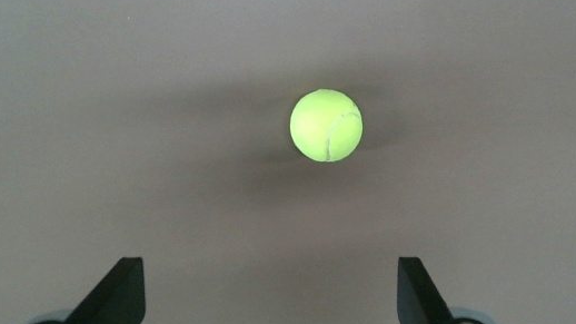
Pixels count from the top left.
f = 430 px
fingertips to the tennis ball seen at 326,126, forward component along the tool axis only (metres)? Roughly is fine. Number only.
0.21
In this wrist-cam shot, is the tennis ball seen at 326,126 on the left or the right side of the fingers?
right
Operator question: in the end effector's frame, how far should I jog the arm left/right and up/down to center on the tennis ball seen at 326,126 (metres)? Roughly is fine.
right by 0.03, then up by 0.02
